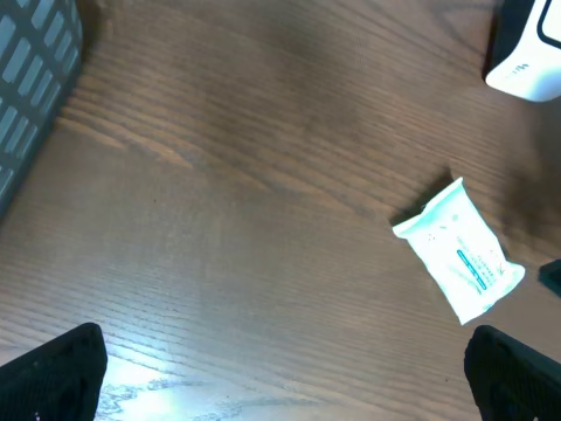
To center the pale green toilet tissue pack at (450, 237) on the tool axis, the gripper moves 17.0 cm to the right and 12.1 cm down.
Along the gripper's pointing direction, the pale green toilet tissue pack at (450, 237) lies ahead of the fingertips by 26.3 cm.
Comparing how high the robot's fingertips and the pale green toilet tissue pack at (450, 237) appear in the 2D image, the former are lower.
